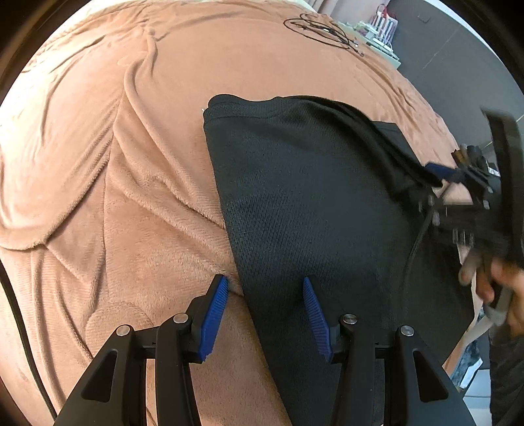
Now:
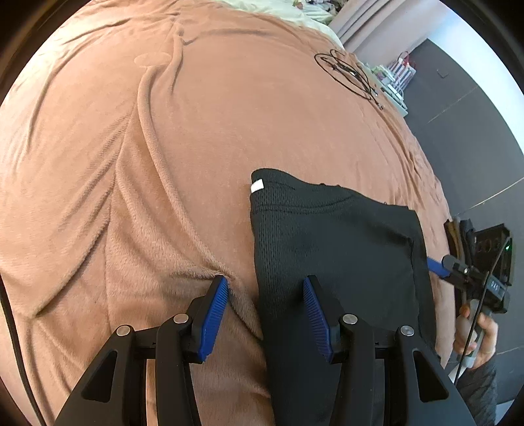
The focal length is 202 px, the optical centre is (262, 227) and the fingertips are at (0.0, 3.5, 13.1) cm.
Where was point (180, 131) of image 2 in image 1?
[161, 95]
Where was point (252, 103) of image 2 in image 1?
[222, 65]
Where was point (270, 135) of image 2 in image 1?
[242, 85]
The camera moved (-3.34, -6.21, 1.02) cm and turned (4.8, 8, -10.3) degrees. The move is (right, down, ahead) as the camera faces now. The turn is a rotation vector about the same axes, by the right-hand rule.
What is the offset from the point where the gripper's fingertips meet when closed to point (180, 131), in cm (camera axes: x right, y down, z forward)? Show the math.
In image 1: (161, 95)
Lens distortion: too large to triangulate
Estimated depth ≈ 13.9 cm
Right of the camera ≈ -6.6 cm
Down from the camera ≈ -7.7 cm
Offset = (right, down, depth) - fingertips = (-6.6, -7.7, 13.9) - (0.0, 3.5, 13.1) = (-6.6, -11.2, 0.8) cm
Is that point where the fingertips would close? no
